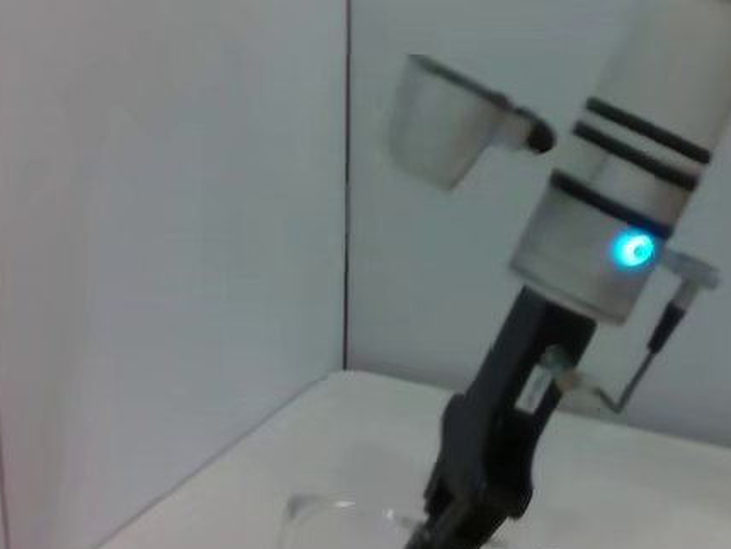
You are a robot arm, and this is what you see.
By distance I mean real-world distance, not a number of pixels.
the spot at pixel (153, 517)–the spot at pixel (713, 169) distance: 0.467 metres
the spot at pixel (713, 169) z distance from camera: 0.763 metres
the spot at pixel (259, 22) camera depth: 0.713 metres
